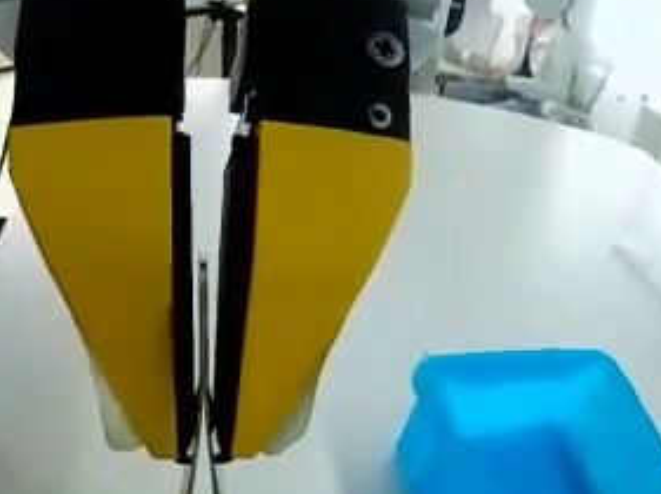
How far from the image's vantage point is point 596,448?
216mm

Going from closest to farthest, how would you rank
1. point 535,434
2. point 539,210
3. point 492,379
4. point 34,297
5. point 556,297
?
point 492,379 → point 535,434 → point 34,297 → point 556,297 → point 539,210

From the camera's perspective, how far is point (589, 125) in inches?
83.54

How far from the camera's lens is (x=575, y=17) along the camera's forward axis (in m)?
3.364

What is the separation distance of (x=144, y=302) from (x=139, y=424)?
0.056ft

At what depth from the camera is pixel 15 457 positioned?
169mm

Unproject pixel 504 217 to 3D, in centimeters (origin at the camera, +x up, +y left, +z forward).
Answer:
(3.3, -16.7, 45.8)

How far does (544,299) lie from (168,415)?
34.7 centimetres

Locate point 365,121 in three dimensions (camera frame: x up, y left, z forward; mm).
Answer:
(16, -5, 63)

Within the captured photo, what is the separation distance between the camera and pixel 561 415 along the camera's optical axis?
23.5 centimetres

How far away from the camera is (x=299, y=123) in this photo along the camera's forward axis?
6.1 cm

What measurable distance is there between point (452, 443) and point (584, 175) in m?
0.622

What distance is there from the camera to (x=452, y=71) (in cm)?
277.9

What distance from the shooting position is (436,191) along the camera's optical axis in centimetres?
47.5

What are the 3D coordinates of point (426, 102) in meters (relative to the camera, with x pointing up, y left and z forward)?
(0.238, -0.164, 0.786)

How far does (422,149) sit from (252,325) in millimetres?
541

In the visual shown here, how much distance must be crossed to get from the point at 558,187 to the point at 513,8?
3552 mm

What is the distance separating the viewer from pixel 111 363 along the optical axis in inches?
2.24

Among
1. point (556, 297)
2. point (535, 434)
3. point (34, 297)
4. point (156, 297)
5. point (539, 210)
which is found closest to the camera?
point (156, 297)

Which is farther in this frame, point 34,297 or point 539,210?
point 539,210

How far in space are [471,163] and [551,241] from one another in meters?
0.159

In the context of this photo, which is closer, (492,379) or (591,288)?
(492,379)

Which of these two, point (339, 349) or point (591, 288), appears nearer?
point (339, 349)
